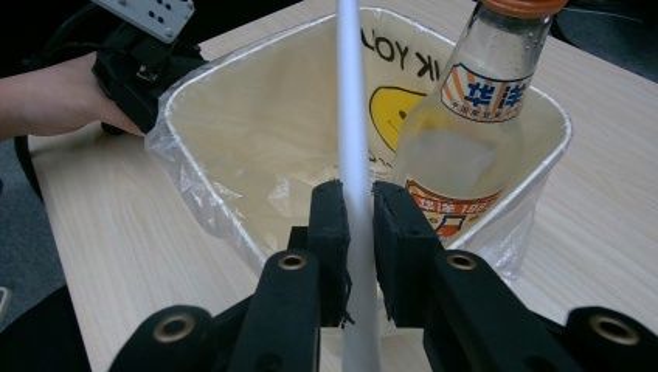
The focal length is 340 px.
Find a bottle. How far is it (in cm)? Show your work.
Position in the image: (460, 141)
Opposite edges: (438, 80), (522, 133)
Size in pixels = sqrt((522 - 438)^2 + (133 - 80)^2) = 99 px
Actual size: about 4.6 cm
Depth = focal length * actual size / size in pixels = 340 * 4.6 / 99 = 15.8 cm
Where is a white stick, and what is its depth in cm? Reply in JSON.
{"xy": [354, 165], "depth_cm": 11.0}
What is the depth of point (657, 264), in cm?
25.8
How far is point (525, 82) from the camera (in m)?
0.130
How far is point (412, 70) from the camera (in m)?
0.225
